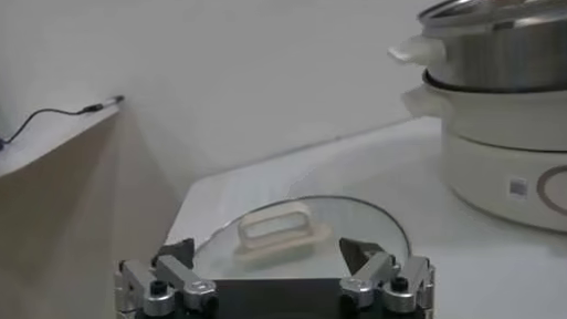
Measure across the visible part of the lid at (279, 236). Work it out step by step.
Physical span ≈ 26.3 cm
Opposite edges: (210, 238), (404, 235)
Span in pixels = √((404 − 210)² + (238 − 235)²) = 194 px
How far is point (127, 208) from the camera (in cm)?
84.4
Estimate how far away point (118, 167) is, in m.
0.811
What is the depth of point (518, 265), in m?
0.327
